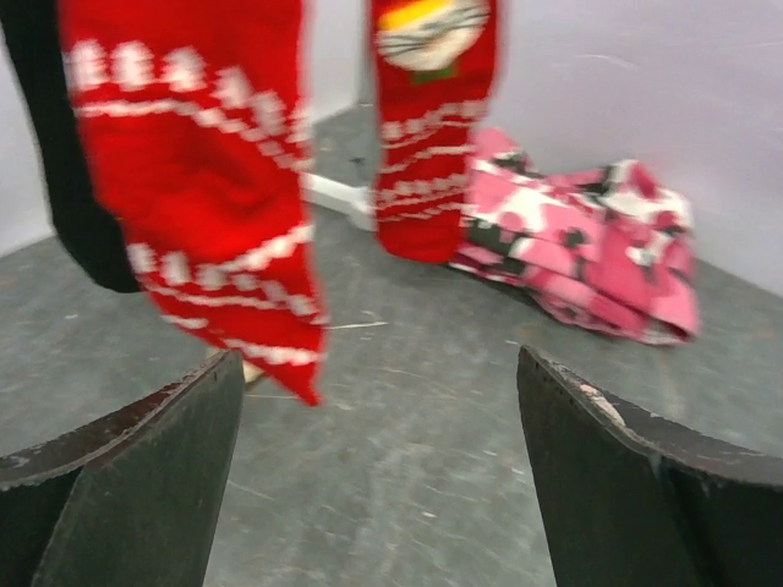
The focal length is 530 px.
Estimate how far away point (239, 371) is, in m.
0.14
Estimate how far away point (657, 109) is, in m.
0.62
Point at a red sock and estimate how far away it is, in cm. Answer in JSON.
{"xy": [181, 66], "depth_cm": 15.1}
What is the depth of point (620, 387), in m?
0.47
